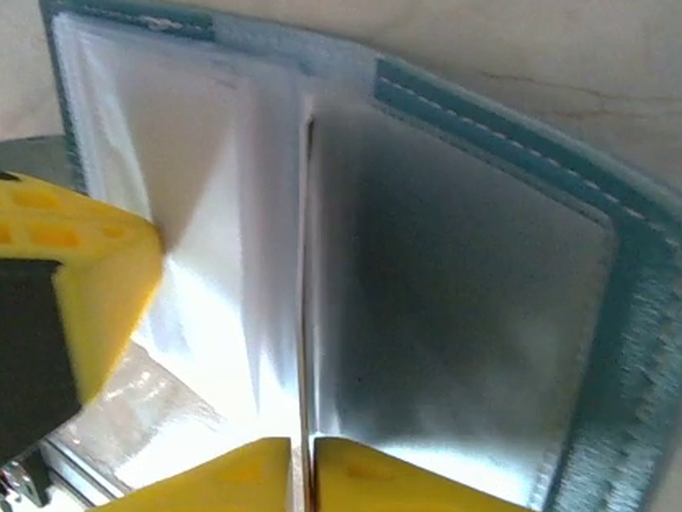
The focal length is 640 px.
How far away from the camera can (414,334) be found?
0.13m

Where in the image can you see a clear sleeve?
(305, 275)

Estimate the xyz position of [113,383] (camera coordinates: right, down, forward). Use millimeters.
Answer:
(-87, 49, 241)

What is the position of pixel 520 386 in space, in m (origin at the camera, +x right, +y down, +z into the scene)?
(0.032, 0.023, 0.119)

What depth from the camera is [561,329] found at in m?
0.11

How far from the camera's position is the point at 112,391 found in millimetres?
246

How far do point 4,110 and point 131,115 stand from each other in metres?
0.07

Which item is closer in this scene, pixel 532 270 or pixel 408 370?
pixel 532 270

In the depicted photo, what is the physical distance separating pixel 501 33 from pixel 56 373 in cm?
10.2

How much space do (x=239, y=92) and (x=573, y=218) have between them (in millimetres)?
66

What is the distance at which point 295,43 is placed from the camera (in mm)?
114

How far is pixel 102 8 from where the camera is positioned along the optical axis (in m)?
0.14

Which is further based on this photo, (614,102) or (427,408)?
(427,408)

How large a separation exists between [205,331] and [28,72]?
0.09m

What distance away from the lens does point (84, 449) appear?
11.83 inches

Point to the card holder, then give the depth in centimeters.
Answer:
(643,275), 9.7 centimeters

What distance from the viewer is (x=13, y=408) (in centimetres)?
12.2

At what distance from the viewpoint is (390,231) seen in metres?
0.12

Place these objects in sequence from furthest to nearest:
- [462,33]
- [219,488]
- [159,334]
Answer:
[159,334]
[462,33]
[219,488]
